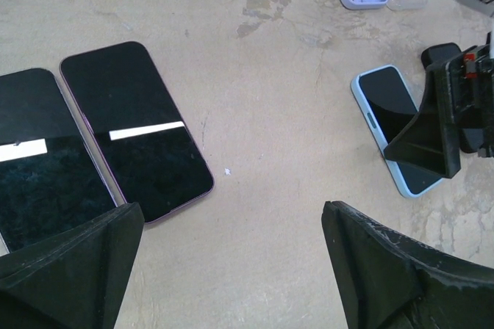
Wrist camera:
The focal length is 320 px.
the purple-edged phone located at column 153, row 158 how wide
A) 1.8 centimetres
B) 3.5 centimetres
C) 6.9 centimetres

C

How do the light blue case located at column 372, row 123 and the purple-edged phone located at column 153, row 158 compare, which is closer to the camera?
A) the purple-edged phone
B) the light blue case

A

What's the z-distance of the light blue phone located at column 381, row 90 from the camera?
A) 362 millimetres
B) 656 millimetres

A

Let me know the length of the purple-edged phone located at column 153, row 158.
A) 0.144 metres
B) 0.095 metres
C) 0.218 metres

A

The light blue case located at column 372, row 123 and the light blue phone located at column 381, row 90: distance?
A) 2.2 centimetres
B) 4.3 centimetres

B

